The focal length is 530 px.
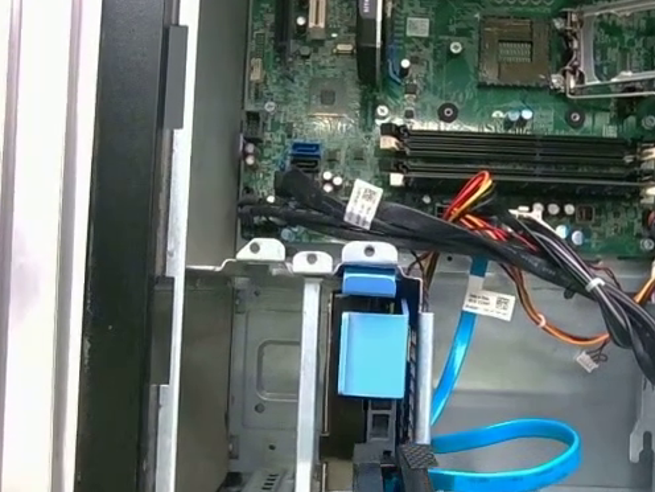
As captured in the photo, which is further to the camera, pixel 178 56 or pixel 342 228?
pixel 342 228

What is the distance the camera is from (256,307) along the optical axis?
1.054 feet

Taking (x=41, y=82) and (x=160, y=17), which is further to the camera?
(x=41, y=82)

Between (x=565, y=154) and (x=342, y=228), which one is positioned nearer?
(x=342, y=228)

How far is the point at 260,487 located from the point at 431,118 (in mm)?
233

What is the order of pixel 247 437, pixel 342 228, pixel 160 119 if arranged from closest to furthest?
pixel 160 119 < pixel 342 228 < pixel 247 437

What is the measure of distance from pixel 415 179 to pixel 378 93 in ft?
0.211

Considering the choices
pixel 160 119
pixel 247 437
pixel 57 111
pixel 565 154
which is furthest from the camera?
pixel 57 111

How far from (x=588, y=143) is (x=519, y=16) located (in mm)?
87

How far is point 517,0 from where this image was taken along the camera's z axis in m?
0.311

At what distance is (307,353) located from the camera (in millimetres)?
167

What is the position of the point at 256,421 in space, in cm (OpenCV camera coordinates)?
(-4.2, 10.6, 31.6)

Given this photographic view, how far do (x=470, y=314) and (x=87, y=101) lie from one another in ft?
0.894

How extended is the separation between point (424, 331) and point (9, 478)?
0.999 ft

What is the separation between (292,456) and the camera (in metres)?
0.312

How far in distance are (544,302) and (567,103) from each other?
11.8 centimetres

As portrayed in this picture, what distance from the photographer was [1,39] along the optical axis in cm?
35.2

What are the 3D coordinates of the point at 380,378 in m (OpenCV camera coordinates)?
(0.017, 0.042, 0.162)

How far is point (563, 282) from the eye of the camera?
0.799 feet

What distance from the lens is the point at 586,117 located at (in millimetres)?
303

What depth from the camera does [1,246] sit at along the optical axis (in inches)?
13.48

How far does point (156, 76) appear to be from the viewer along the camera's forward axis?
0.157m

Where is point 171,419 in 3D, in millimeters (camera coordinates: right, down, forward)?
(-46, 52, 156)
